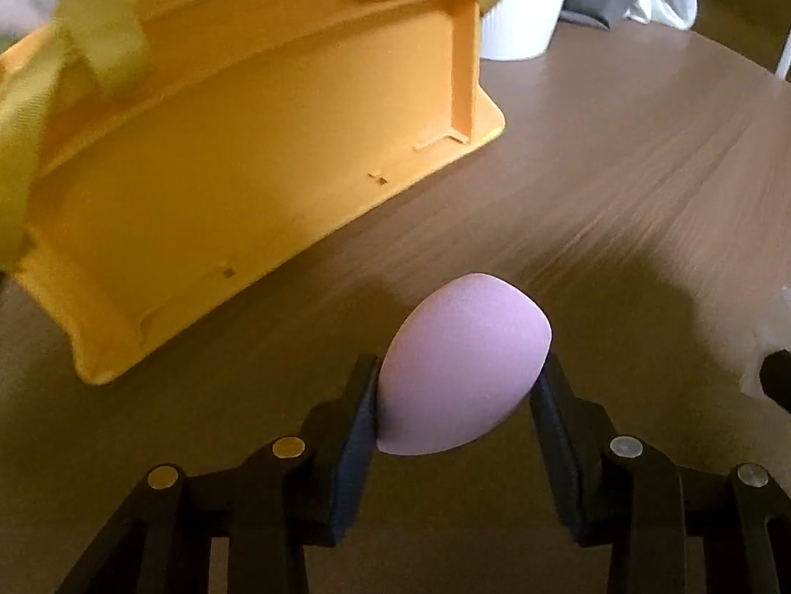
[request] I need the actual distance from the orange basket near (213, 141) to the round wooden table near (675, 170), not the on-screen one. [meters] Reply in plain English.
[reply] Straight-line distance, the orange basket near (213, 141) to the round wooden table near (675, 170): 0.274 meters.
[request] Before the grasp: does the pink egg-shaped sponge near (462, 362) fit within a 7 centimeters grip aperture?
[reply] Yep.
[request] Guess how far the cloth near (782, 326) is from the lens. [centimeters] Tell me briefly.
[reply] The depth of the cloth near (782, 326) is 13.7 centimeters.
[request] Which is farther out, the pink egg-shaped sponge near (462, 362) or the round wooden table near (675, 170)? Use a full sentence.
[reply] Comparing how far the pink egg-shaped sponge near (462, 362) and the round wooden table near (675, 170) are from the camera, the farther is the round wooden table.
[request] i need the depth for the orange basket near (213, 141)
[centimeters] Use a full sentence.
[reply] The distance between the lens and the orange basket near (213, 141) is 14.7 centimeters.
